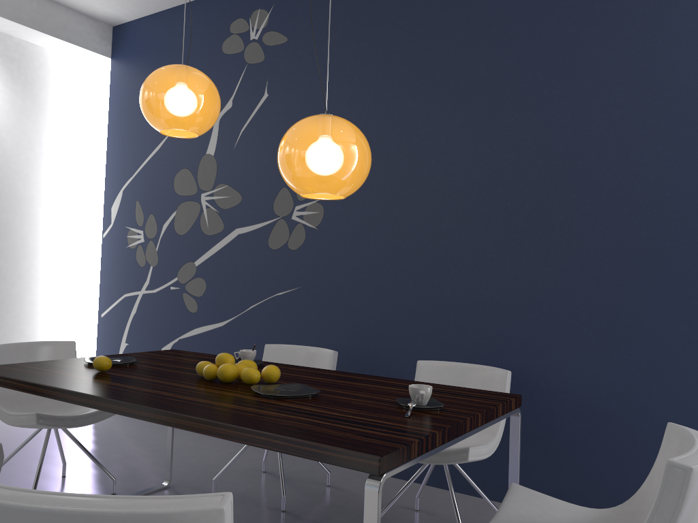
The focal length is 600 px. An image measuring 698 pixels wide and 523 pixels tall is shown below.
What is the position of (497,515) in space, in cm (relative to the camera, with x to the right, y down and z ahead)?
(47, 81, 193)

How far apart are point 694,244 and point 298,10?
305cm

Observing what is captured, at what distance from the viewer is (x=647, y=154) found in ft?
10.1

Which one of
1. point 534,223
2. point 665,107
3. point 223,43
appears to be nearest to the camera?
point 665,107

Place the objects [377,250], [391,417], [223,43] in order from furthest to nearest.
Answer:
[223,43]
[377,250]
[391,417]

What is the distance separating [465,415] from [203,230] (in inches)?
130

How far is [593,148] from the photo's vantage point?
3223 millimetres

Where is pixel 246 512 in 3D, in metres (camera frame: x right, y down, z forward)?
(-0.53, 1.30, 3.12)

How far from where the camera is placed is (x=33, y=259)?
5296 mm

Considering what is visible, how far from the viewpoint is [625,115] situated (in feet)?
10.3

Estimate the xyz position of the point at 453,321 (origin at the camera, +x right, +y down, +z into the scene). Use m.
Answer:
(0.62, 0.36, 3.61)

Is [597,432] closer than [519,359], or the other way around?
[597,432]

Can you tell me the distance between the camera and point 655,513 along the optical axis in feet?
4.84

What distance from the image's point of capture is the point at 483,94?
3578 millimetres

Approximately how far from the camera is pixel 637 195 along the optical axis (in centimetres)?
309

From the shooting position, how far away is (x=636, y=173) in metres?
3.10

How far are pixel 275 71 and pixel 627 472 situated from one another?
346 cm

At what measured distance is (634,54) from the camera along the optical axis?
3.14 meters

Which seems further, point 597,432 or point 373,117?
point 373,117

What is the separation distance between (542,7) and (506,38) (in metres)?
0.25

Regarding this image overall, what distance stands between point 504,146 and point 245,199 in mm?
2012

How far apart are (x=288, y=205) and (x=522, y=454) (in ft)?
7.41

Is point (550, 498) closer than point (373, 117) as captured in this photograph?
Yes
